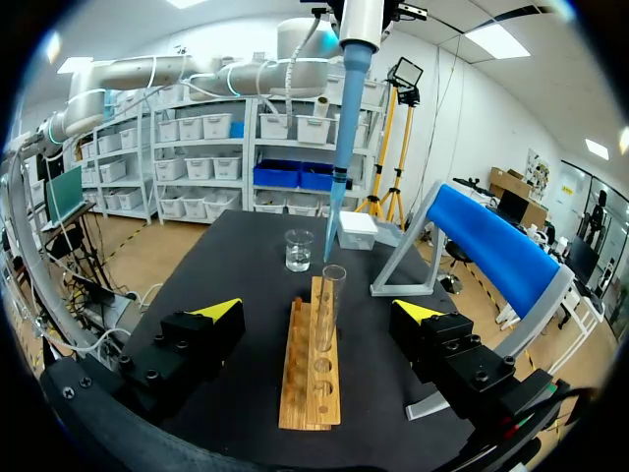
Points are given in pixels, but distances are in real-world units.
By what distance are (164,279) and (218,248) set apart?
1.269 meters

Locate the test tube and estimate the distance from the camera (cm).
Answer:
[333, 306], 18.8 cm

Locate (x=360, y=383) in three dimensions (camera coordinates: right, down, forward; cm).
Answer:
(6.3, 23.5, 24.9)

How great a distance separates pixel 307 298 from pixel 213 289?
20.2 centimetres

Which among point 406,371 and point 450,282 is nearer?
point 406,371

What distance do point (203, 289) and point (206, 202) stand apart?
173.9 centimetres

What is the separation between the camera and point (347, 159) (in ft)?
0.381

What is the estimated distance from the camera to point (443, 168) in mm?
2314

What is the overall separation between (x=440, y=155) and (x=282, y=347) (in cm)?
279.4

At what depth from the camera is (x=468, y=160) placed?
2247mm

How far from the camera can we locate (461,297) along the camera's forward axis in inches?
59.11

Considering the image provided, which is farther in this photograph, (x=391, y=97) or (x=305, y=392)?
(x=391, y=97)

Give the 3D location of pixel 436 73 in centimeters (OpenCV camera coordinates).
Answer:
(148.2, -197.4, 172.0)

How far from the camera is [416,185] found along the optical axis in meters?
2.404

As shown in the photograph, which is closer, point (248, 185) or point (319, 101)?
point (319, 101)

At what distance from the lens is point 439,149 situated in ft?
7.228

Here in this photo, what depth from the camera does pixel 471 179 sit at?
6.004 feet

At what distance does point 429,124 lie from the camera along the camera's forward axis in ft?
6.709
